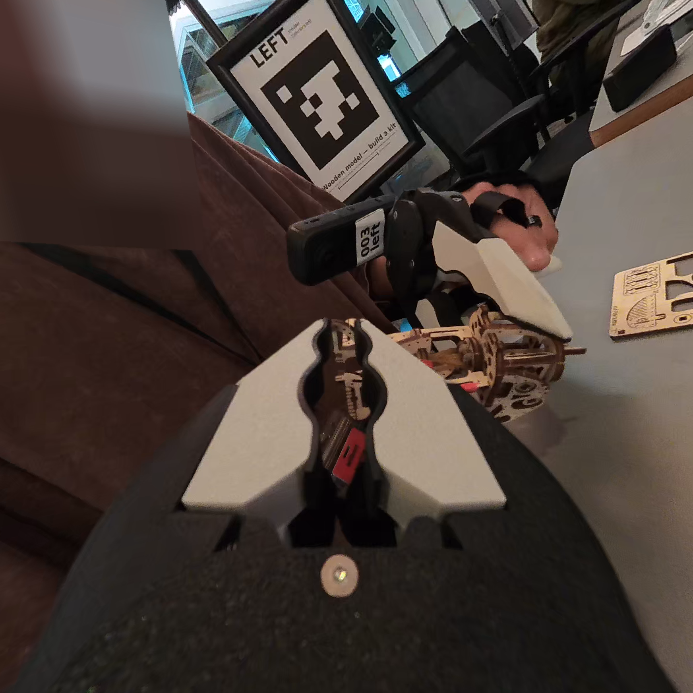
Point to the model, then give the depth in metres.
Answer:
[501,366], 0.145 metres

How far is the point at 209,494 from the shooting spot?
0.064m

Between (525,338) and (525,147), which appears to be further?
(525,147)

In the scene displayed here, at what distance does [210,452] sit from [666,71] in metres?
0.879

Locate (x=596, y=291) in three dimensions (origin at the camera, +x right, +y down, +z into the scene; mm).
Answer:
(244, -52, 316)

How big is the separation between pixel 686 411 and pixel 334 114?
2.086 feet

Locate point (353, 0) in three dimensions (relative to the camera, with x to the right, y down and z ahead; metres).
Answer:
(0.073, -3.932, 3.787)

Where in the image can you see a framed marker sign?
(320, 93)

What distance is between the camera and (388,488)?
0.226 ft

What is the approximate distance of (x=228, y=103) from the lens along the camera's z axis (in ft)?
11.250

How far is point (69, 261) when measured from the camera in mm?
241

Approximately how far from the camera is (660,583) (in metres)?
0.149

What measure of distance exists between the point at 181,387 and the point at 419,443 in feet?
0.797

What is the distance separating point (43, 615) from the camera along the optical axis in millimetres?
184

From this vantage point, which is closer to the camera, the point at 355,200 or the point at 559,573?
the point at 559,573

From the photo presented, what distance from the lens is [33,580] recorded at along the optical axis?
0.189 m

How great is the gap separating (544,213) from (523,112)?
838 mm

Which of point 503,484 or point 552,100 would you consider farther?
point 552,100

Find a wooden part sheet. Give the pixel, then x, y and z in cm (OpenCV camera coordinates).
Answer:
[674,291], at (26.3, -4.3, 25.9)

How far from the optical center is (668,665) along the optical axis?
0.131m
